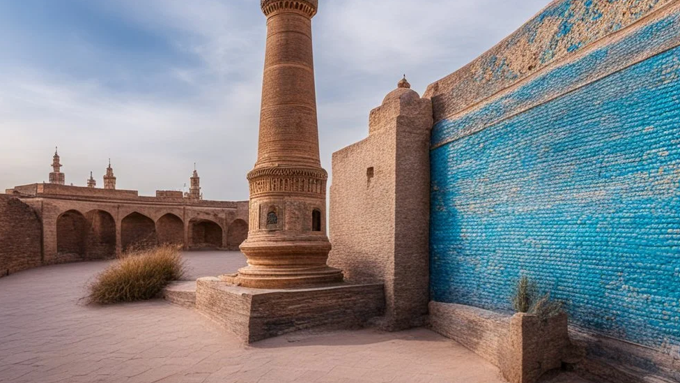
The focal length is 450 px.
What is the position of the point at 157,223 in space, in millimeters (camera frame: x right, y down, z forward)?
(-9791, 1690, 24708)

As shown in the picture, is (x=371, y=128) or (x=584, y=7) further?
(x=371, y=128)

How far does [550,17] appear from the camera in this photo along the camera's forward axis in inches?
246

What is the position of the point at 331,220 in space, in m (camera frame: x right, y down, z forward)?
(-0.17, 0.67, 10.58)

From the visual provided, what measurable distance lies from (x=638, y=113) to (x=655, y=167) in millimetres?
639

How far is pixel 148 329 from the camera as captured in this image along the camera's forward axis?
310 inches

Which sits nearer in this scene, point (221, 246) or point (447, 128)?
point (447, 128)

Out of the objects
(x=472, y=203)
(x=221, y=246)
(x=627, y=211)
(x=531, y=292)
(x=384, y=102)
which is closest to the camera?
(x=627, y=211)

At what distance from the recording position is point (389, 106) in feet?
27.8

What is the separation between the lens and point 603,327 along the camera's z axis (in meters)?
5.09

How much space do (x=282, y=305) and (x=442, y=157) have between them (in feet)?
12.4

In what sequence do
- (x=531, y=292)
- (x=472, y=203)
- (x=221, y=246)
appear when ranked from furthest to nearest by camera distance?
(x=221, y=246) > (x=472, y=203) > (x=531, y=292)

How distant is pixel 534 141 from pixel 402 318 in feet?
12.2

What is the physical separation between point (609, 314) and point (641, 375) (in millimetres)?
712

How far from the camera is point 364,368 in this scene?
560cm

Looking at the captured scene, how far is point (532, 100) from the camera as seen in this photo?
626 centimetres

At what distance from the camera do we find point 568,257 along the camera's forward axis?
18.4ft

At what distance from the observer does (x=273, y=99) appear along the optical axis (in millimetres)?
9237

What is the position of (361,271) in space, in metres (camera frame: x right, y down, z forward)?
(0.43, 1.57, 9.02)

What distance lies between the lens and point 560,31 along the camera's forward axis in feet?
19.9

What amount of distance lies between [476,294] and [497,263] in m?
0.71

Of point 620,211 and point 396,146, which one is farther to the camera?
point 396,146

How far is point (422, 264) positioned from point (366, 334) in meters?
1.64
